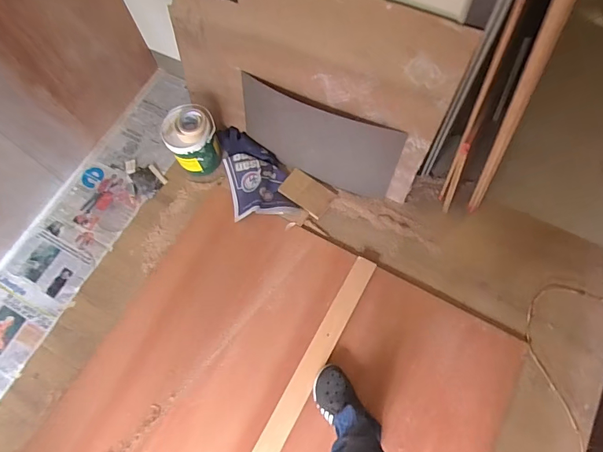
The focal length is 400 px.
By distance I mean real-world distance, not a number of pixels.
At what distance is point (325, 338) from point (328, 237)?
0.353 meters

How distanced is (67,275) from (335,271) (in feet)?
3.040

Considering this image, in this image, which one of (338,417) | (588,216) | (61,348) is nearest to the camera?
(338,417)

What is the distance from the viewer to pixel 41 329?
134.0cm

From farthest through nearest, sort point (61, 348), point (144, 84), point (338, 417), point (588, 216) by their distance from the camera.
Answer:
point (144, 84) → point (588, 216) → point (61, 348) → point (338, 417)

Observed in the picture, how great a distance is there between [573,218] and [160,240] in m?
1.502

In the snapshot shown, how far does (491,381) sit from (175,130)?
128.7cm

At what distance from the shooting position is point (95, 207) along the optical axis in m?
1.492

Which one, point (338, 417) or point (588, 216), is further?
point (588, 216)

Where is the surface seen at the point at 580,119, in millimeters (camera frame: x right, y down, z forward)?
(972, -371, 1407)

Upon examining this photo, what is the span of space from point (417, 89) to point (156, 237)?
1.009 meters

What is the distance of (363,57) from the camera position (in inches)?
42.50

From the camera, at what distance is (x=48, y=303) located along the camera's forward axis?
4.431 ft

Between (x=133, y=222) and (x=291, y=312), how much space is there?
2.223 ft

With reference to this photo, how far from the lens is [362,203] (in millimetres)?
1477

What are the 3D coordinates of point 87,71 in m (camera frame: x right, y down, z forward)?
(-0.764, -0.551, 1.440)

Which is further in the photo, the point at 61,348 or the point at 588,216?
the point at 588,216

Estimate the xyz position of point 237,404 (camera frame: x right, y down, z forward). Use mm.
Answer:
(-196, 548, 1239)

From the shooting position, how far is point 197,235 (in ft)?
4.807

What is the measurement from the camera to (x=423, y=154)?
4.113 feet

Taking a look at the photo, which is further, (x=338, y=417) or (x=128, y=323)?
(x=128, y=323)

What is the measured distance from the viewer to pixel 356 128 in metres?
1.330

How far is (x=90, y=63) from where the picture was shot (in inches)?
56.63
